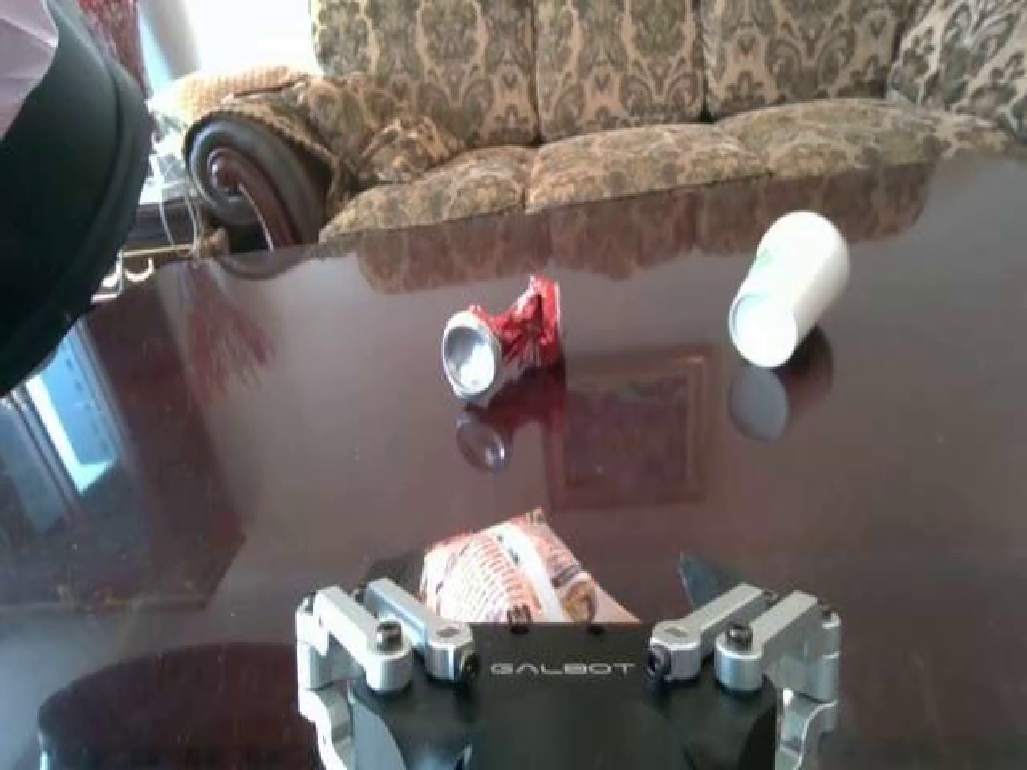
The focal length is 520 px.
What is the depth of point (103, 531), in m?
0.436
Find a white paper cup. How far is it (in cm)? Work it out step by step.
Position in the image: (796, 276)
Edges: (750, 271), (826, 309)
Apparent span = sqrt((826 - 750)**2 + (309 - 271)**2) = 85 px
Actual span ~ 7.1 cm
Distance = focal length * actual span / apparent span = 520 * 7.1 / 85 = 43.4 cm
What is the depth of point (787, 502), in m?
0.359
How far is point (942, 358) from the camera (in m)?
0.454
